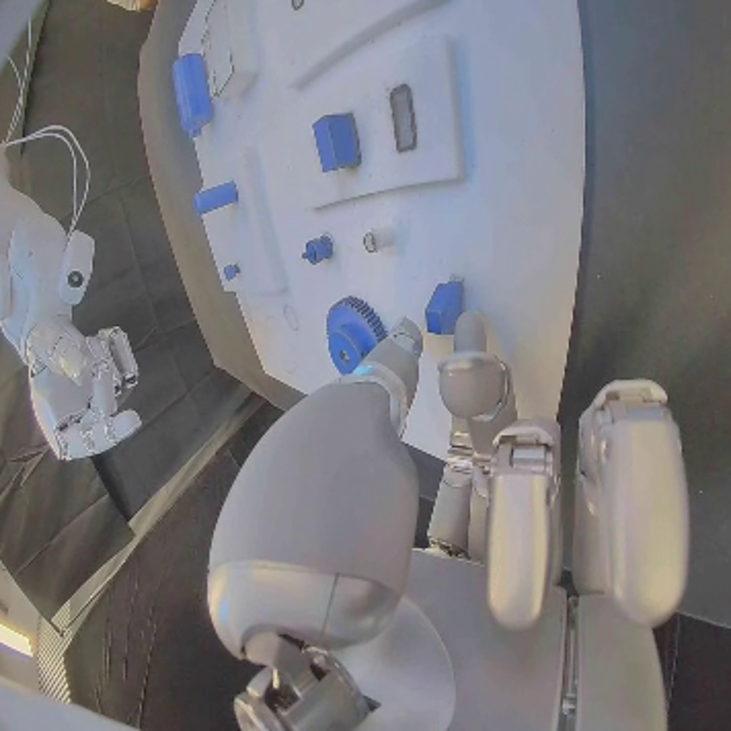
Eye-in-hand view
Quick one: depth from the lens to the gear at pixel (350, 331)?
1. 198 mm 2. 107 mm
1.
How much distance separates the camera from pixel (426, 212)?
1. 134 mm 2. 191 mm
1.
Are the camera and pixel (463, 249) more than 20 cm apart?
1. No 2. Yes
1.
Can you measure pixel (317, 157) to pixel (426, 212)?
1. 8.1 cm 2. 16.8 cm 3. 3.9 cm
1.
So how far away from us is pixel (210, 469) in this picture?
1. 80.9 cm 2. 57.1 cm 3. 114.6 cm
3.
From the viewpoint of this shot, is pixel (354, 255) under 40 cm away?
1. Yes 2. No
1.
